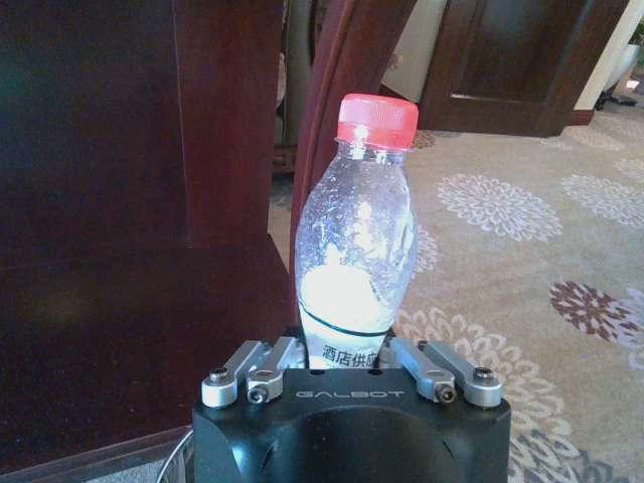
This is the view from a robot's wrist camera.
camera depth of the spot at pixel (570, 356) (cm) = 86.8
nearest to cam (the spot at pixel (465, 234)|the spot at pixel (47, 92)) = spot at pixel (47, 92)
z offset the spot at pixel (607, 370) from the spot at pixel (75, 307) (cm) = 14.3
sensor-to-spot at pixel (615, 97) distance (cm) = 290.8
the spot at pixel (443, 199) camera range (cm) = 138.6
